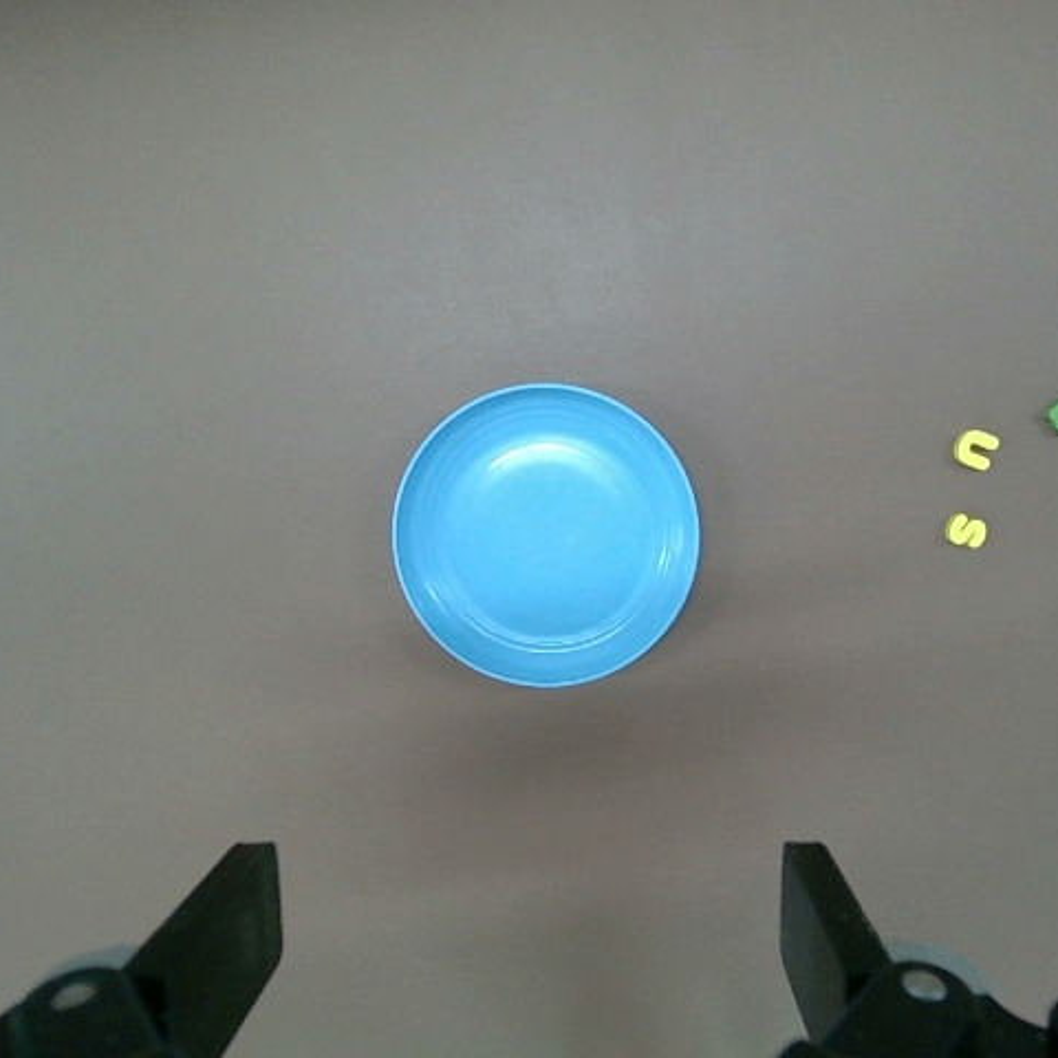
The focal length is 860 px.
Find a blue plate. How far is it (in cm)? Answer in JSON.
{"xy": [547, 505], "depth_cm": 56.6}
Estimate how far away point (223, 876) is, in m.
0.136
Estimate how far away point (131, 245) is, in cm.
54.9
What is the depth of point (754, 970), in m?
0.621
